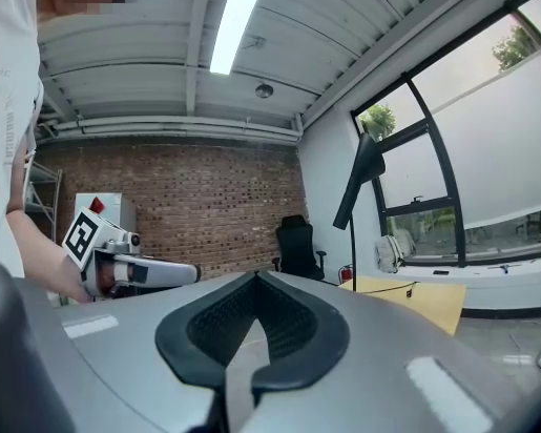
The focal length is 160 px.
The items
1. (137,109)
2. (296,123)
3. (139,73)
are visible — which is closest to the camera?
(139,73)

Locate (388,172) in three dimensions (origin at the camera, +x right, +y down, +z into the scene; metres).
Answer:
(1.510, -0.508, 1.747)

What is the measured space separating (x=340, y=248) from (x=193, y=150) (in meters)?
2.58

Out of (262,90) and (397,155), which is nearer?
(262,90)

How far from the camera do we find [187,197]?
1.98 meters

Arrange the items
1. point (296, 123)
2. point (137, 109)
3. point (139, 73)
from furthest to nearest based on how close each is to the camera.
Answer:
point (296, 123), point (137, 109), point (139, 73)

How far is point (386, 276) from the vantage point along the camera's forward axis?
163.3cm

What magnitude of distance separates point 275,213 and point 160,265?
7.874ft

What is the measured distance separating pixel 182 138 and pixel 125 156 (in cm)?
88.1

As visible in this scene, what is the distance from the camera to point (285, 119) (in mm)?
2525

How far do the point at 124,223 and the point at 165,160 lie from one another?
1072mm

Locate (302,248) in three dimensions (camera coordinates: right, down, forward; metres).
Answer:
(0.434, 0.444, 2.195)

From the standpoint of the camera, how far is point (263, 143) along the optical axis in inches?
101.77

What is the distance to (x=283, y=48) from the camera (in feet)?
3.82

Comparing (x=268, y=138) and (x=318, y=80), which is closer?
(x=318, y=80)

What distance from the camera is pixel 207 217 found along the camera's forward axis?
6.850 feet

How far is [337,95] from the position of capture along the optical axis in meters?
1.73

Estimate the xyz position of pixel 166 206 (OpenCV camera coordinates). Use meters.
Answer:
(-1.372, -0.102, 1.854)

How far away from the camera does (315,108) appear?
211.6cm

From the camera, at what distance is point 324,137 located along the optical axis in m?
2.25

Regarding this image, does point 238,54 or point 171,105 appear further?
point 171,105

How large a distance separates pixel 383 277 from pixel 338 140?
1876 mm

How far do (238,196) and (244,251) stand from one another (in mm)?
820
